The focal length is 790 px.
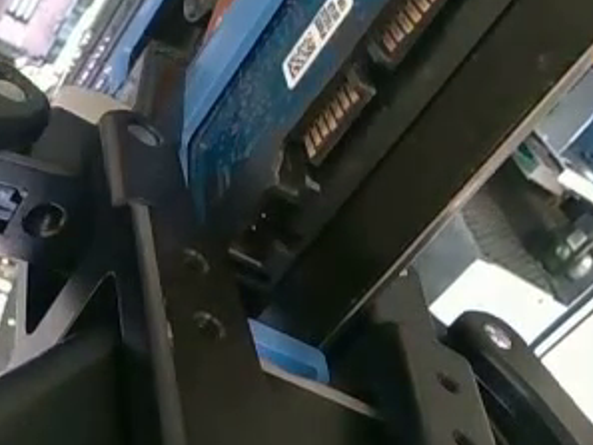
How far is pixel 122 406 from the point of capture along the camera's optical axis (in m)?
0.08

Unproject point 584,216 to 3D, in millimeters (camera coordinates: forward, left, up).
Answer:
(426, -146, 4)

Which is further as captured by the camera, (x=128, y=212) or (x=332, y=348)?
(x=332, y=348)

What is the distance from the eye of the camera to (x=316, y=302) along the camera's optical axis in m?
0.11

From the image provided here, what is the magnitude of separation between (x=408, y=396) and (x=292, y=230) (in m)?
0.03

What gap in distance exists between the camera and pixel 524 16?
0.09 m

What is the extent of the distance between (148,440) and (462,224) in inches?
14.45

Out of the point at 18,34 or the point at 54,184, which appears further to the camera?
the point at 18,34

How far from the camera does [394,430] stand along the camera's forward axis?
0.318ft

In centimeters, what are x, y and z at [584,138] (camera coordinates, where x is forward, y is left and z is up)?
(41.3, -14.3, 4.3)

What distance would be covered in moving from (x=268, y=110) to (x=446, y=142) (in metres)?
0.03

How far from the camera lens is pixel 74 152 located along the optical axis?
0.11 metres

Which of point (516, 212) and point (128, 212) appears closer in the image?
point (128, 212)

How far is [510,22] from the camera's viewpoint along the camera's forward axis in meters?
0.09

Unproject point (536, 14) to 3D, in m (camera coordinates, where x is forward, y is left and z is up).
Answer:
(0.092, -0.027, 0.024)

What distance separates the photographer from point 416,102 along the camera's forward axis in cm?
9.9

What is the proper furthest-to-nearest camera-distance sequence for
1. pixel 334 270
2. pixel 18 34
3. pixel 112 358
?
1. pixel 18 34
2. pixel 334 270
3. pixel 112 358

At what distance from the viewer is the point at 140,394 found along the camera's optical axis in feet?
0.25

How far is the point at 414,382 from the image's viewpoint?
3.92 inches

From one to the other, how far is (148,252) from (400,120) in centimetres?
3.6

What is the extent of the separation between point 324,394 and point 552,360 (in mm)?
374

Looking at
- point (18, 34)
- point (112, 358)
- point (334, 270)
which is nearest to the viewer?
point (112, 358)
